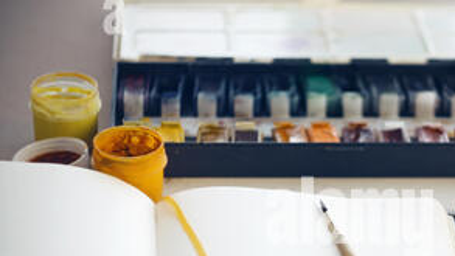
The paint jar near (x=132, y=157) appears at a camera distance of 24.9 inches.
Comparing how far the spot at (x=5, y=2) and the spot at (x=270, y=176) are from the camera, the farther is the spot at (x=5, y=2).
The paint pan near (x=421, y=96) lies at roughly 29.4 inches from the camera.
